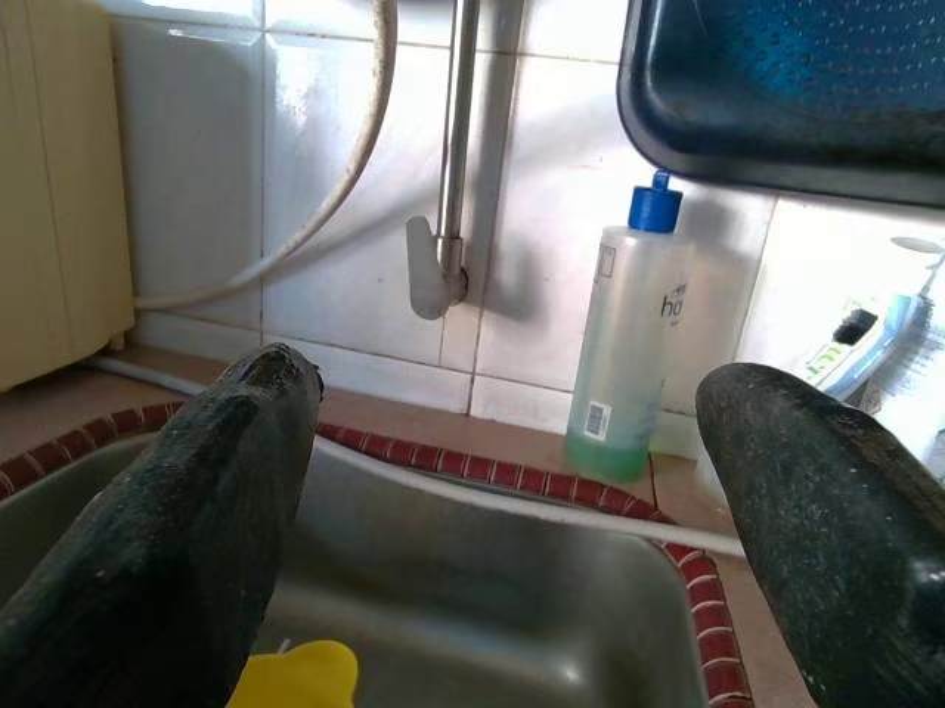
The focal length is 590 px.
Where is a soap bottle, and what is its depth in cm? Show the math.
Pixel: (638, 294)
Edge pixels: (604, 481), (660, 169)
Apparent span = √((660 - 604)² + (481 - 169)²) = 317 px
True span ≈ 21.1 cm
Depth = focal length · true span / apparent span = 590 · 21.1 / 317 = 39.3 cm
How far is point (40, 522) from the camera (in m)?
0.364
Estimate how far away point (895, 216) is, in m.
0.374
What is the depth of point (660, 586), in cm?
34.7
